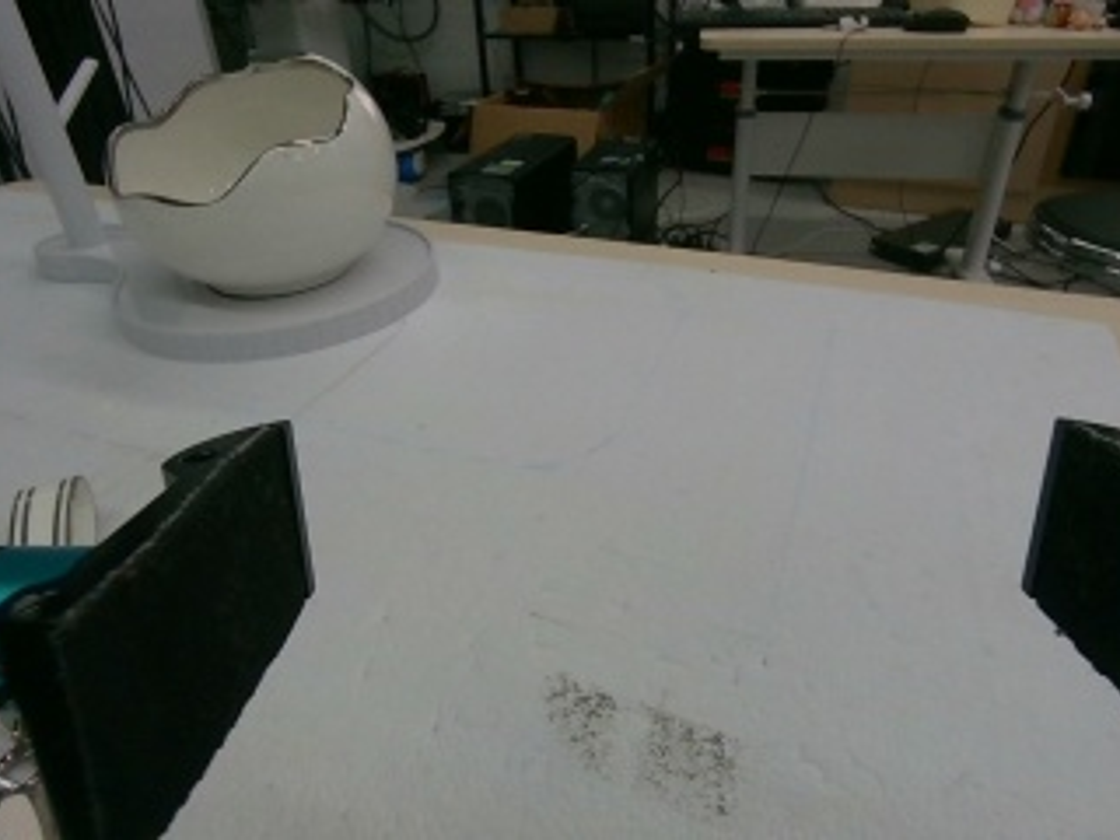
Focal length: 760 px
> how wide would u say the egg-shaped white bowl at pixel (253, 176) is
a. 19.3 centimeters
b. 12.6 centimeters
b.
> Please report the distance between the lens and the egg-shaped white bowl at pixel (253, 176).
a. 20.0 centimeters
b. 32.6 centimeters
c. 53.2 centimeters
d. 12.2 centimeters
b.
